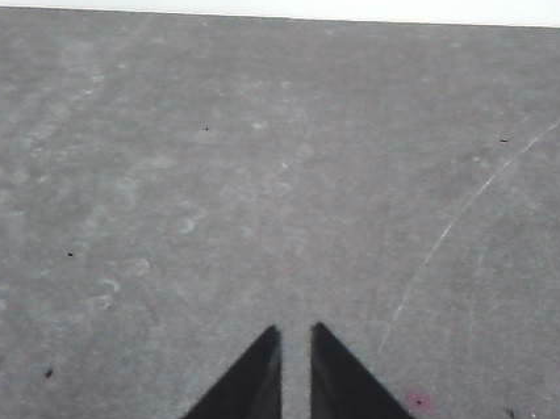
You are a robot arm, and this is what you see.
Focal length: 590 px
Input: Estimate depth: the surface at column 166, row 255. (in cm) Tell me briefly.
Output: The surface at column 166, row 255 has a depth from the camera of 32.8 centimeters.
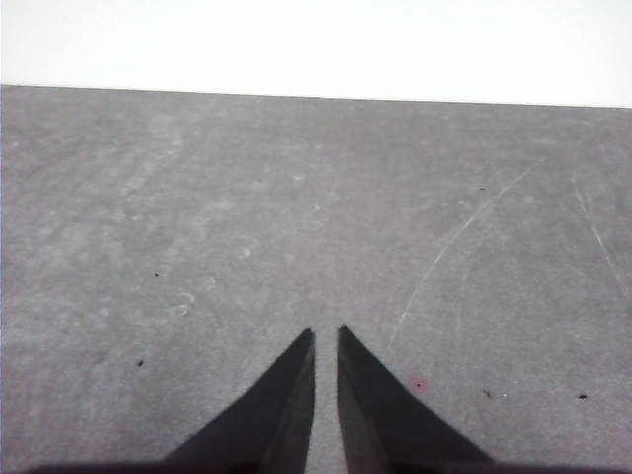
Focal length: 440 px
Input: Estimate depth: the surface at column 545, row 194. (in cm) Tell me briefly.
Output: The surface at column 545, row 194 has a depth from the camera of 45.0 centimeters.
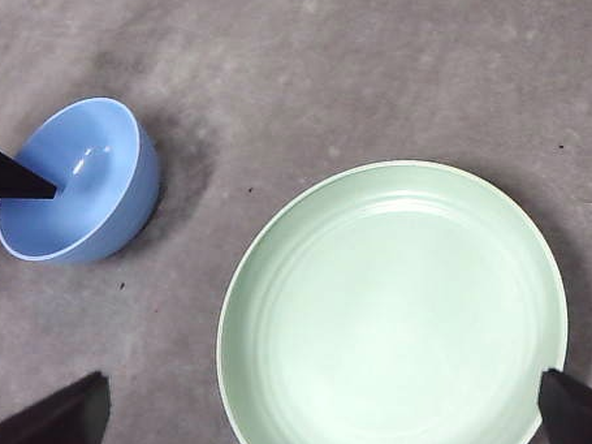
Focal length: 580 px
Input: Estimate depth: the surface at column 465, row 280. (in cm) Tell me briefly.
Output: The surface at column 465, row 280 has a depth from the camera of 32.6 centimeters.
